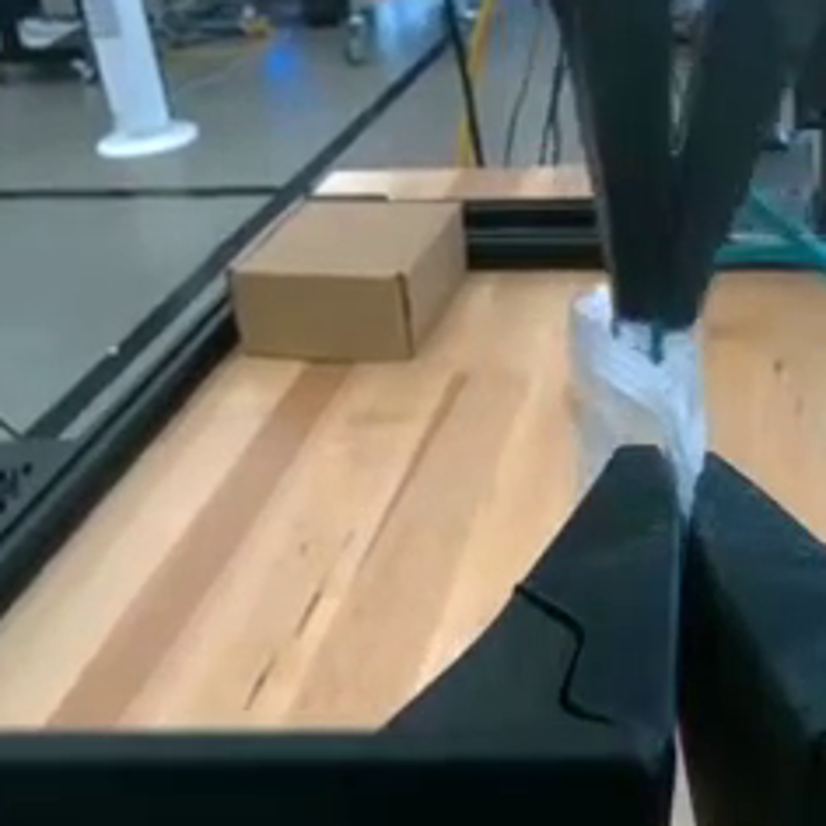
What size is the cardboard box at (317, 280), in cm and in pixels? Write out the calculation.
True size ≈ 12.9 cm
Edge pixels: (232, 280), (460, 280)
Apparent size = 460 − 232 = 228 px
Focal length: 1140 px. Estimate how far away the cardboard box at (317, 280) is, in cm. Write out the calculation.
Distance = focal length × true size / apparent size = 1140 × 12.9 / 228 = 64.5 cm
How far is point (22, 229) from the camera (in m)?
2.897
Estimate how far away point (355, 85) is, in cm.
382.7
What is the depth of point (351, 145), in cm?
320.2
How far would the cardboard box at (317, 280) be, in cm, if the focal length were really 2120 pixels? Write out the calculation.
Distance = focal length × true size / apparent size = 2120 × 12.9 / 228 = 119.9 cm
